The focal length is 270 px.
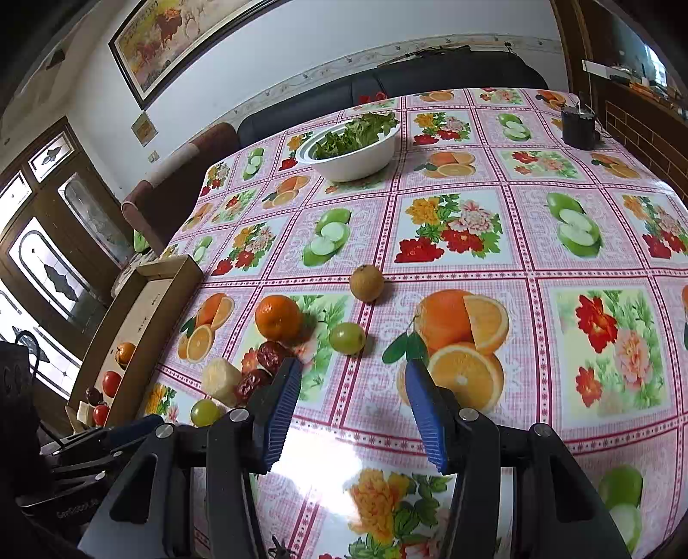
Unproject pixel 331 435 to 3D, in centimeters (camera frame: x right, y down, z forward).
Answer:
(-1.2, 8.6, 14.6)

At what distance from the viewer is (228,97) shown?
1366 mm

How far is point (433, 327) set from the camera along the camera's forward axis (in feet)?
0.557

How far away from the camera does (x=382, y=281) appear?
0.194 meters

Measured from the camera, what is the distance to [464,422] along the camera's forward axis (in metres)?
0.073

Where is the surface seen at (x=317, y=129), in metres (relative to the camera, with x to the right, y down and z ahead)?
(-0.065, -0.322, 0.437)

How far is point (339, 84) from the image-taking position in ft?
3.720

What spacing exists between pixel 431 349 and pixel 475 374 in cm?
3.3

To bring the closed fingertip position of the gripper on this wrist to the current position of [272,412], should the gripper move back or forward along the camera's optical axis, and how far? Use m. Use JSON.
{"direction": "back", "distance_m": 0.048}

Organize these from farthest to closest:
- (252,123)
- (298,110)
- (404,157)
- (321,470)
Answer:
(252,123), (298,110), (404,157), (321,470)

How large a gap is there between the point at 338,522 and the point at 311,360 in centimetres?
11.5

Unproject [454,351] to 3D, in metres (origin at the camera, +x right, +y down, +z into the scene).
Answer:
(0.065, 0.035, 0.154)

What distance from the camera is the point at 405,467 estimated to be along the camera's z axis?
120 mm

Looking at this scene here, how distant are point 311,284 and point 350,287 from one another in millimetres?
52

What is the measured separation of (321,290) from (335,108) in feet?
4.567

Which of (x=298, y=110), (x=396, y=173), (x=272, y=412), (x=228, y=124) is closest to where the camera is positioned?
(x=272, y=412)

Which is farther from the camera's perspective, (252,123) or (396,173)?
(252,123)

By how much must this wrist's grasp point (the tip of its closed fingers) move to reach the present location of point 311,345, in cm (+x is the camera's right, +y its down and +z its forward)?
(-3.1, 0.1, 6.6)

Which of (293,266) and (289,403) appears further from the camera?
(293,266)

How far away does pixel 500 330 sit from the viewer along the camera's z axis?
0.150 m

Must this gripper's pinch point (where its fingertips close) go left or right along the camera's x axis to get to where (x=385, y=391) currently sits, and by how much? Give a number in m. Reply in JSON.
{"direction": "right", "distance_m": 0.020}

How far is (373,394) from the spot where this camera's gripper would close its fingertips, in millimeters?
38

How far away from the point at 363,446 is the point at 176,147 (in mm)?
2634

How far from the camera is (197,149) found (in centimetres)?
127.6

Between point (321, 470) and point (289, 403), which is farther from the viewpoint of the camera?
point (321, 470)

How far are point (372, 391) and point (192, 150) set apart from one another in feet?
5.801

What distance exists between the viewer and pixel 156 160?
182.6 cm
